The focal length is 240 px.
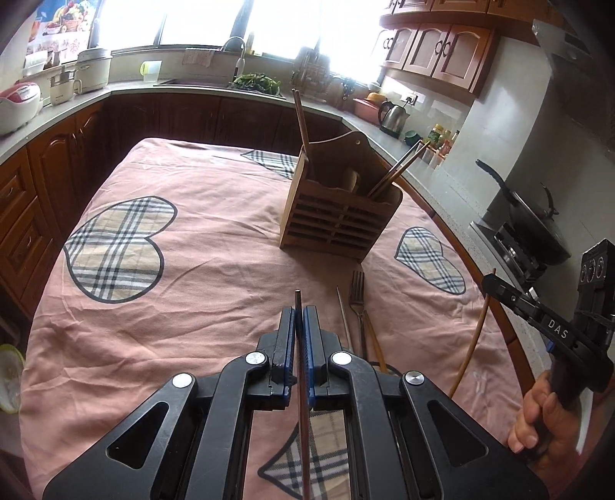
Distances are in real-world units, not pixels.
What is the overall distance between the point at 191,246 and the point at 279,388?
0.881 ft

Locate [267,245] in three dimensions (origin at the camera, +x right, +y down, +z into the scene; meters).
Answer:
(-0.042, -0.011, 0.348)

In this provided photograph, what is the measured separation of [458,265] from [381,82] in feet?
6.55

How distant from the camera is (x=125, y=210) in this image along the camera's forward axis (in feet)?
0.98

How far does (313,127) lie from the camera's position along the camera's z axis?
1.25 meters

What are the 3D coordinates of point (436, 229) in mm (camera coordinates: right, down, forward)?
(383, -62, 565)

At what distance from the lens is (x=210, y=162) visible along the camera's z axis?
1.560ft

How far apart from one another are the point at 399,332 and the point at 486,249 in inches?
17.80

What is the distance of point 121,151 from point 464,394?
1.77 m

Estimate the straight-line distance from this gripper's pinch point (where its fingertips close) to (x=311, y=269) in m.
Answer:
0.21

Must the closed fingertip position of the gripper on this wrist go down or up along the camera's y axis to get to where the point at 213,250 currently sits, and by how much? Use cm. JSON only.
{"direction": "up", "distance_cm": 3.8}

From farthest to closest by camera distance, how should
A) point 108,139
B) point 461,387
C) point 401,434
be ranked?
point 108,139
point 461,387
point 401,434

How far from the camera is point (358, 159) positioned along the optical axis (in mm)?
319

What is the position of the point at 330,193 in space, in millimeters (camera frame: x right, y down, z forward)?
(44, -74, 293)

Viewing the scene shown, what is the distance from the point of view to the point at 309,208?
1.011 ft

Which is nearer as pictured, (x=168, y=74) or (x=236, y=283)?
(x=236, y=283)

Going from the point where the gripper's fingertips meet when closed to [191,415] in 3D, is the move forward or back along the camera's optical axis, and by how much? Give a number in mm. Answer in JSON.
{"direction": "back", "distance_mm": 78}

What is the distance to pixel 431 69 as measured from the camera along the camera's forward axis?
81.6 cm

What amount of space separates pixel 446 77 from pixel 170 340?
1.39m

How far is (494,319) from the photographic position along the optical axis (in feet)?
1.23

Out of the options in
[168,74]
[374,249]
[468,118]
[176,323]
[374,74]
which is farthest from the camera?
[374,74]

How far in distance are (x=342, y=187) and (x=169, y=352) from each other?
0.973ft

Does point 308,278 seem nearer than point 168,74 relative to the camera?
Yes

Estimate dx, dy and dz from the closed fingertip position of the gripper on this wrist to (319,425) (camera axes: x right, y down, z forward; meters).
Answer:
(0.024, 0.135, 0.056)

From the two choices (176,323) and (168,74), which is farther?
(168,74)

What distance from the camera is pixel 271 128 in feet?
4.04

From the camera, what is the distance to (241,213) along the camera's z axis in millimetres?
376
